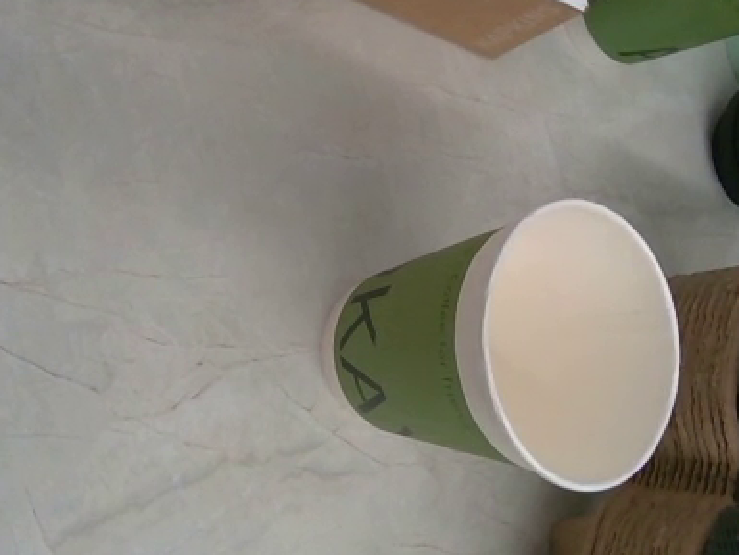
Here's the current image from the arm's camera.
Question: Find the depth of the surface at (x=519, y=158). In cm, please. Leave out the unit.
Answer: 38.4

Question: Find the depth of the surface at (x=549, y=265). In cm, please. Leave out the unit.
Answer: 26.9

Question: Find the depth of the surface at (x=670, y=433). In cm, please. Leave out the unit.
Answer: 33.0

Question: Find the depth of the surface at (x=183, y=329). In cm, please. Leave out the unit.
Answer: 27.2

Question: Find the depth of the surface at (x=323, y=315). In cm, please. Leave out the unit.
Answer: 30.7

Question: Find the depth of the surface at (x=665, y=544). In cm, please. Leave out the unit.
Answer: 29.3

